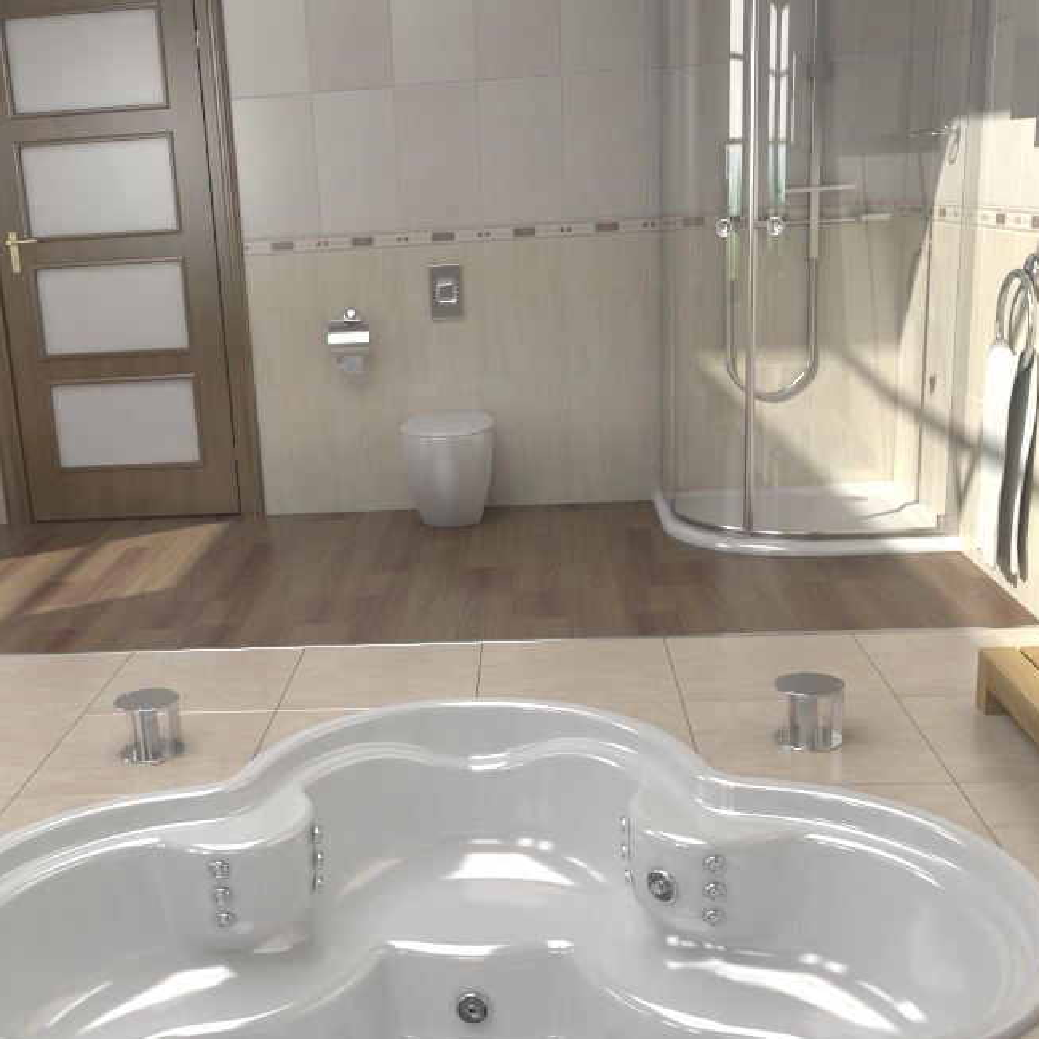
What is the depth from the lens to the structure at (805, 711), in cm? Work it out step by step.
Edges: (808, 672), (808, 751)
Actual size parallel to the image plane: about 17.5 cm
Size in the image = 751 - 672 = 79 px
Focal length: about 1420 px
Distance = focal length * actual size / size in the image = 1420 * 17.5 / 79 = 314.6 cm
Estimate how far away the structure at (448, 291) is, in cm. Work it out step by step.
Edges: (444, 264), (447, 320)
Actual size parallel to the image plane: about 21.1 cm
Size in the image = sqrt((447 - 444)^2 + (320 - 264)^2) = 56 px
Distance = focal length * actual size / size in the image = 1420 * 21.1 / 56 = 535.0 cm
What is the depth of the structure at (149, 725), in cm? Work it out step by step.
Edges: (144, 688), (154, 761)
Actual size parallel to the image plane: about 17.3 cm
Size in the image = sqrt((154 - 144)^2 + (761 - 688)^2) = 74 px
Distance = focal length * actual size / size in the image = 1420 * 17.3 / 74 = 332.0 cm
